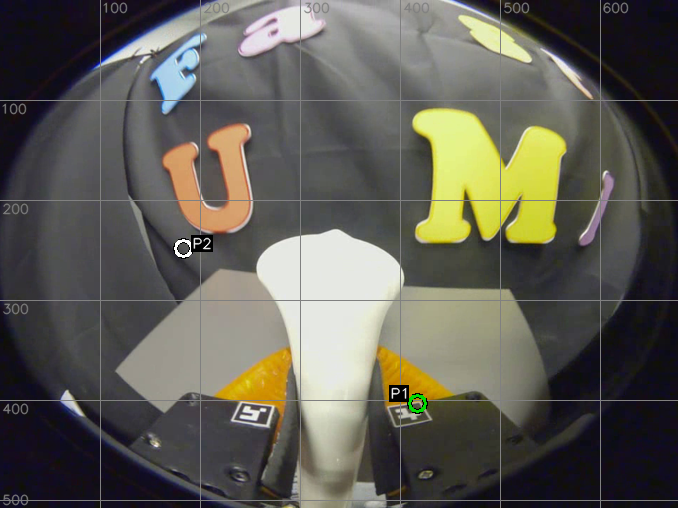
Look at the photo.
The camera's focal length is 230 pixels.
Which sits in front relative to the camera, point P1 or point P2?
Point P1
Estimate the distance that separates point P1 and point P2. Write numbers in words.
Six hundred eighty-four millimetres
